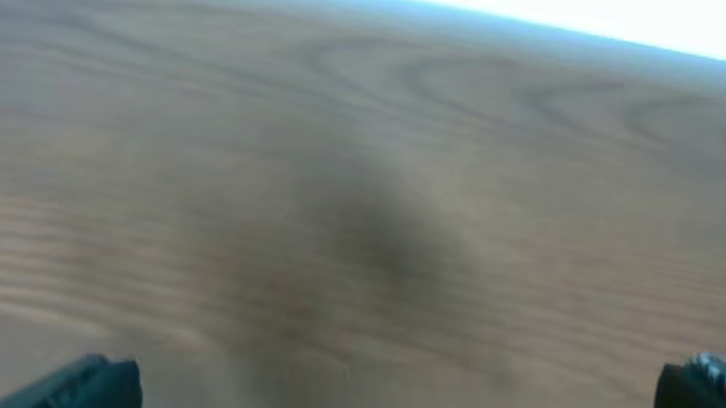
> Less than 30 in from the camera: is that where the surface at x=204, y=384 is? Yes or no?
Yes
> How much distance lies between the surface at x=295, y=225 and the surface at x=219, y=0, point to point? Round it.
They're about 9 in apart.
> please estimate depth for the surface at x=601, y=142
Round it.
I'd estimate 18 in.
> Which has the lower depth value, the surface at x=610, y=179 or the surface at x=295, y=225?
The surface at x=295, y=225 is in front.
> What distance separates the surface at x=219, y=0 from the camera? Round it.
Somewhere near 20 in.
> What distance separates the surface at x=320, y=398 from the camera? Round it.
It's about 13 in away.
> Please report the distance between the lens and the surface at x=691, y=170. Round it.
Estimated at 18 in.
> dist the surface at x=601, y=142 to the surface at x=320, y=398? Round it.
It comes to 12 in.
